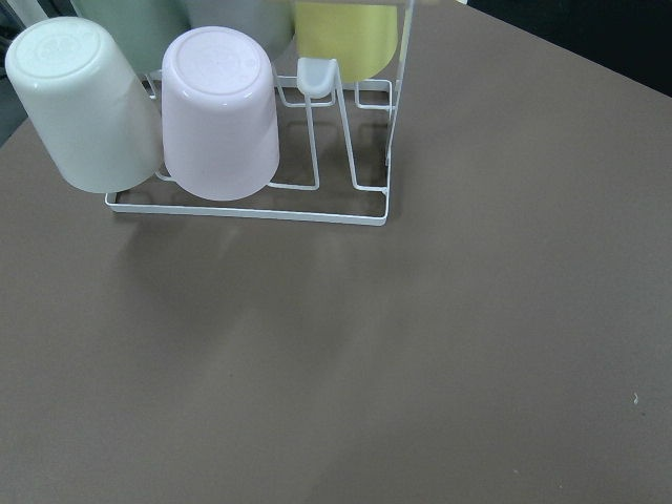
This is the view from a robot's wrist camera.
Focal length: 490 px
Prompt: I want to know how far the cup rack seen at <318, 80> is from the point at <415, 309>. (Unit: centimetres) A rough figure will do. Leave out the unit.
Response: 19

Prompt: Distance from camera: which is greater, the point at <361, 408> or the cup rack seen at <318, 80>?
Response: point at <361, 408>

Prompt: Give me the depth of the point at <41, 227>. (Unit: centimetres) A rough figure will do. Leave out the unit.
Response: 40

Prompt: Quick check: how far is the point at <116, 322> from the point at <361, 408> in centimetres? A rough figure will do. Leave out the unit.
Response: 20

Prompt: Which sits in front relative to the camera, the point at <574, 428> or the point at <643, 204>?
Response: point at <574, 428>

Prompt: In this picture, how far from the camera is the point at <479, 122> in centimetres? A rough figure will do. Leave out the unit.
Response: 43

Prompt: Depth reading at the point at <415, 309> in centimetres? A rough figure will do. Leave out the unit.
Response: 38

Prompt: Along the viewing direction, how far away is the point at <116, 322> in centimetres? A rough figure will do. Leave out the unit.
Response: 37

